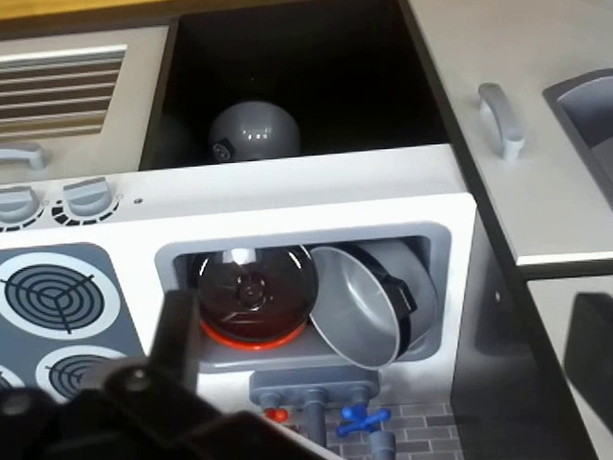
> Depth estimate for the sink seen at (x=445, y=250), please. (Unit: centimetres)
59.5 centimetres
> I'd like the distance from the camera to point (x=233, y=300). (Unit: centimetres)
63.6 centimetres
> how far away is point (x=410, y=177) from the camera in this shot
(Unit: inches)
23.7 inches
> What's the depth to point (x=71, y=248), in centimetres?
58.5 centimetres
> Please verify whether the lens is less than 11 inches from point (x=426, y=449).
Nope
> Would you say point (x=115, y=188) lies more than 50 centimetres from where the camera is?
Yep
